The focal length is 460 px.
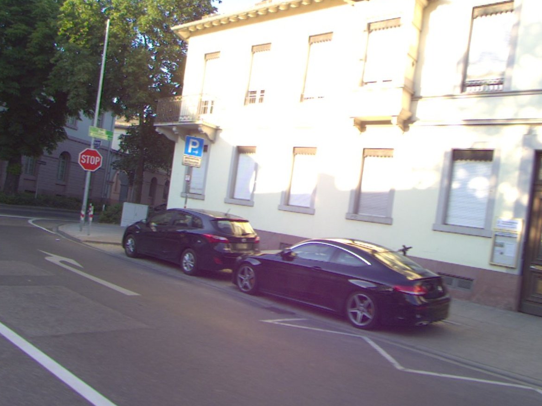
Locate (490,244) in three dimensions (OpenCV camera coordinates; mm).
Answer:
(5275, 947, 10635)

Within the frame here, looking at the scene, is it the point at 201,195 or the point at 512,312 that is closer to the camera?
the point at 512,312

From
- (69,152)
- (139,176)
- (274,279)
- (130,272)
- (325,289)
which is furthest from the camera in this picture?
(69,152)

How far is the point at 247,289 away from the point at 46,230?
10.3 meters

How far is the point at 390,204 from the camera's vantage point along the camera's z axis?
41.2 feet

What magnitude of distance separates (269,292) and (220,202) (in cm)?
860

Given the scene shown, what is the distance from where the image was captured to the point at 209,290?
30.0ft

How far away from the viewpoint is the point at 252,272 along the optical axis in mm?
9445

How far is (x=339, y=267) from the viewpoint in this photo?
794 cm

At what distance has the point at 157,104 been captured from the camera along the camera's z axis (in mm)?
21319

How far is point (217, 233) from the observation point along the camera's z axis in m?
10.6

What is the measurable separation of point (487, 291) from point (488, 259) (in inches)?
28.8

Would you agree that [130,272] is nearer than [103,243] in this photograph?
Yes

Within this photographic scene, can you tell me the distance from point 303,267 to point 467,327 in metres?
3.26

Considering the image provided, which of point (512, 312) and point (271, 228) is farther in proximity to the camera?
point (271, 228)

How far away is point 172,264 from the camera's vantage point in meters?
12.4

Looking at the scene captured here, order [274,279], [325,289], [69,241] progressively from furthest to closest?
[69,241], [274,279], [325,289]

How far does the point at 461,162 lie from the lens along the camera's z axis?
37.7 feet

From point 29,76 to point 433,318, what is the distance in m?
26.9

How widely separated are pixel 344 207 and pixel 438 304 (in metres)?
6.54

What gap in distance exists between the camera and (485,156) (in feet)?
36.4

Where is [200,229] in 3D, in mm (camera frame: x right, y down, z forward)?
(-1646, 604, 10942)

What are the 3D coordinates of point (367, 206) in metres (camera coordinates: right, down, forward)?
(2.83, 0.09, 13.25)
